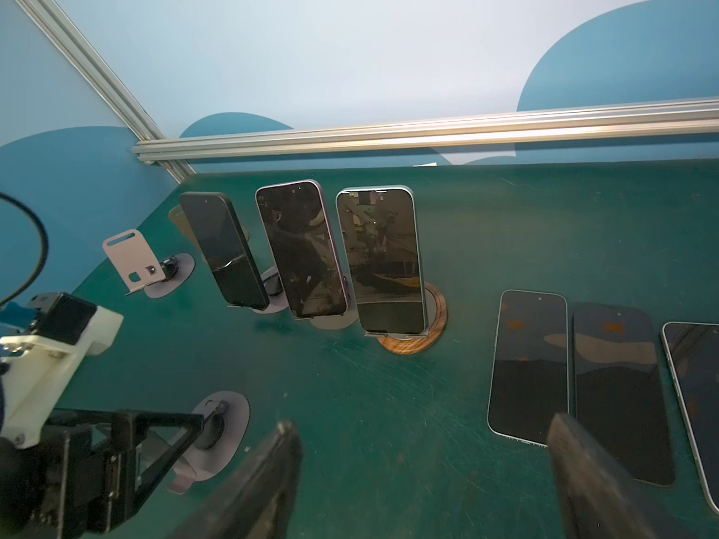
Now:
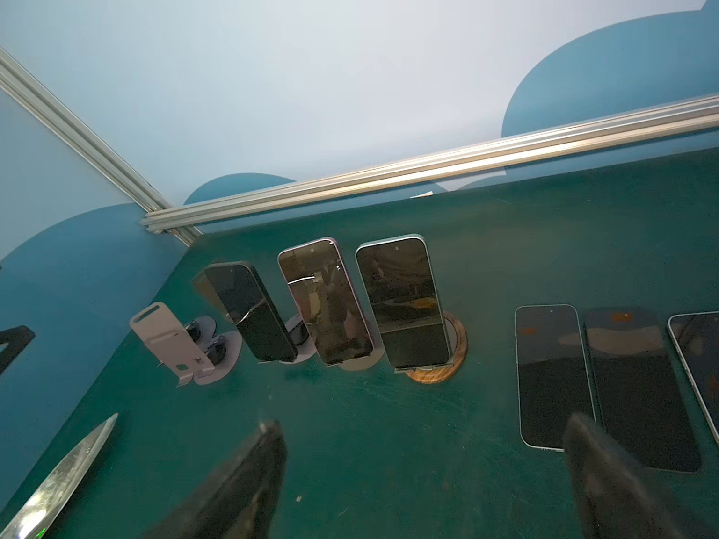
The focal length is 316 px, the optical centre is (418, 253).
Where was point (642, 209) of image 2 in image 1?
[653, 209]
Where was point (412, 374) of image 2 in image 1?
[384, 341]
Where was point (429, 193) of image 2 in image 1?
[433, 164]
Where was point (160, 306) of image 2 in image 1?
[135, 234]
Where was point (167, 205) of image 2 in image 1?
[161, 136]
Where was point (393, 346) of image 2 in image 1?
[365, 307]
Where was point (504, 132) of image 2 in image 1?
[519, 107]
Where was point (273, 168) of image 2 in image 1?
[273, 113]
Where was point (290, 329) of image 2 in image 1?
[265, 278]
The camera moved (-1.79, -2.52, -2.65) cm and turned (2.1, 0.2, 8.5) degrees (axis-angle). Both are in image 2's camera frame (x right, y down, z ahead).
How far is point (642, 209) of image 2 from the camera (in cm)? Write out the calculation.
In image 1: (653, 209)
Lens distortion: small
Corrected for the turn = (653, 209) rotated by (-2.1, -0.2, -8.5) degrees = (642, 187)
Disparity in y = 187 - 209 = -22 px
Pixels from centre = 187 - 253 = -66 px
Depth = (focal length · move down - pixels from centre · move ahead) / disparity = (316 · (-2.52) - (-66) · (-2.65)) / (-22) = (-796.32 - 174.9) / (-22) = -971.22 / (-22) = 44.1 cm
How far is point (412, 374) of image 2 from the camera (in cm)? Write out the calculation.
In image 1: (384, 341)
Lens distortion: small, but non-square pixels can throw off triangulation
Depth by eye ≈ 39.2 cm
